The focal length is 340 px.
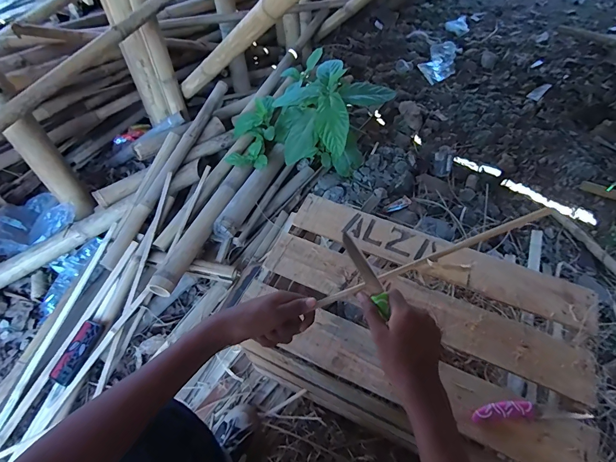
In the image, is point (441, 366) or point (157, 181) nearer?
point (441, 366)

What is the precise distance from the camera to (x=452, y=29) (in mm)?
2188

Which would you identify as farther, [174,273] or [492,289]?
[174,273]

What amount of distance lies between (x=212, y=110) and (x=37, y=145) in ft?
1.962

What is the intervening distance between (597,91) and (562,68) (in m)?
0.313

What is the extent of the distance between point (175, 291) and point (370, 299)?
0.810 metres

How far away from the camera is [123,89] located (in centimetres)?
139.5

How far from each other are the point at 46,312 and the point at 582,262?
172.8cm

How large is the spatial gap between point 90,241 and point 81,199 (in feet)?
0.575

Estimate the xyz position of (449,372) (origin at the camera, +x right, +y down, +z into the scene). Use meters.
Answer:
(0.235, 0.235, 0.556)

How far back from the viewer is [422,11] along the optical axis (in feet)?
7.694

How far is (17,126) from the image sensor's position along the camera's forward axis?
3.370 ft

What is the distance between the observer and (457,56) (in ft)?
6.245

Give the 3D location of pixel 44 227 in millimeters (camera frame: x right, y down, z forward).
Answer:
(-913, -12, 1165)

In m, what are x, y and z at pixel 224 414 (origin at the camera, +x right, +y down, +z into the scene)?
(-0.209, 0.460, 0.845)

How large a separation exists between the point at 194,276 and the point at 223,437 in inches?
19.56

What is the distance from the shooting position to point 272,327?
0.434 m

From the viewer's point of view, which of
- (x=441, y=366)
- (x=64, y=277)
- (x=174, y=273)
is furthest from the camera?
(x=64, y=277)

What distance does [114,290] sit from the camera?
3.282ft

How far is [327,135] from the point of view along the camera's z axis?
1.155m

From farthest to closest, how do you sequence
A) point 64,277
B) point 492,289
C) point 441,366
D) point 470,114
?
point 470,114 → point 64,277 → point 492,289 → point 441,366

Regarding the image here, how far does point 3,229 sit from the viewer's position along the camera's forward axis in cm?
120.4

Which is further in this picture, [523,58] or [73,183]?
[523,58]
